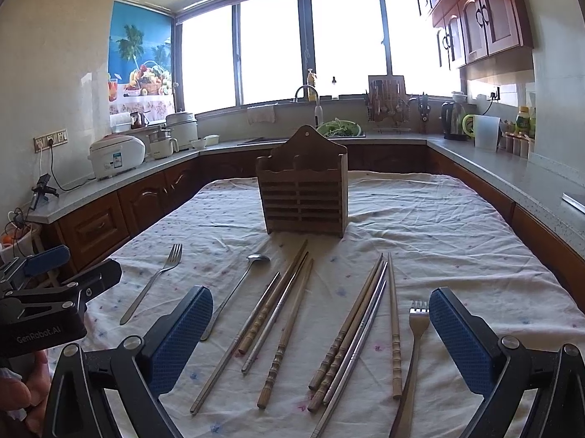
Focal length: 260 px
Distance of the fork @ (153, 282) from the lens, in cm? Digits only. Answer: 32.1
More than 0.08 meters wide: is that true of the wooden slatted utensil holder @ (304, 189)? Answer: yes
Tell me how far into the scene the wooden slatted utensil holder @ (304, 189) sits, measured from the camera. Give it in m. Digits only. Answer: 0.421
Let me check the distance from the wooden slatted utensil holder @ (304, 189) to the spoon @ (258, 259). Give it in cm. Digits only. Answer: 13.4
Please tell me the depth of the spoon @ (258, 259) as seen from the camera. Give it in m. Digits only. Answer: 0.371
